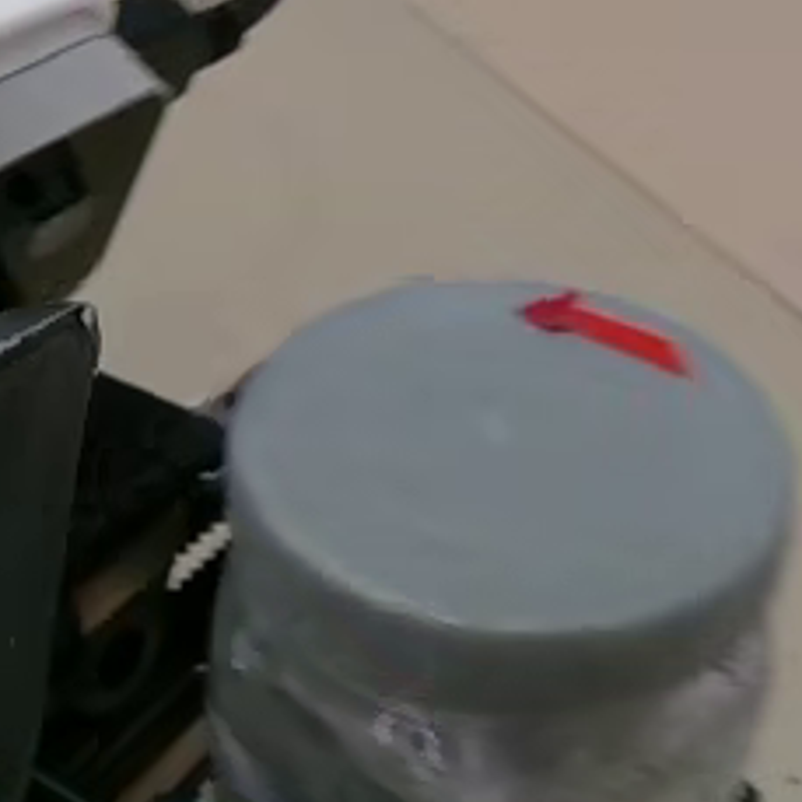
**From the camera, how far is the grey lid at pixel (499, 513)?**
approximately 0.102 metres

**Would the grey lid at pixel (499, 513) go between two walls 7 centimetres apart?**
yep

